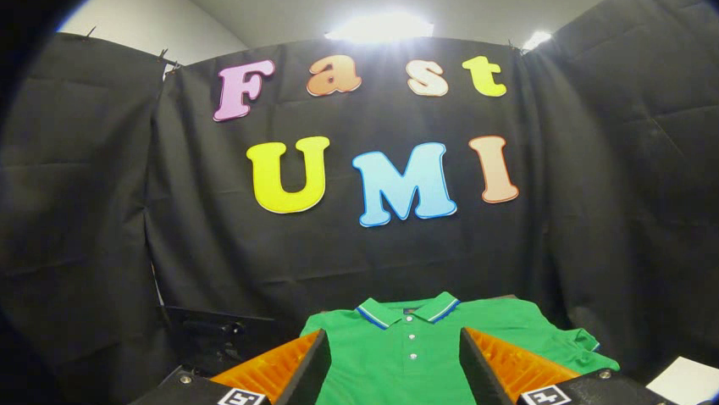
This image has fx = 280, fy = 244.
Query: the depth at the spot at pixel <573, 56>? Measure in millimeters.
Result: 672
Query: how far the spot at pixel <228, 356> from the spot at pixel <573, 56>
Measure in millimeters.
Result: 1529
Query: How far does the camera sit from the spot at pixel <184, 272>? Measure in millimeters.
Result: 879
Query: How far away from the viewer does the spot at pixel <407, 63> sit? Measure in millimeters.
Result: 1064
Query: Can you estimate how far the spot at pixel <262, 293> is from the spot at pixel <184, 272>? Measure in millimeters.
Result: 331
Query: depth of the spot at pixel <262, 293>
Measure in millimeters.
Result: 935
Query: If I'm looking through this camera, how far away is the spot at pixel <450, 226>? Measure in millimeters.
Result: 942
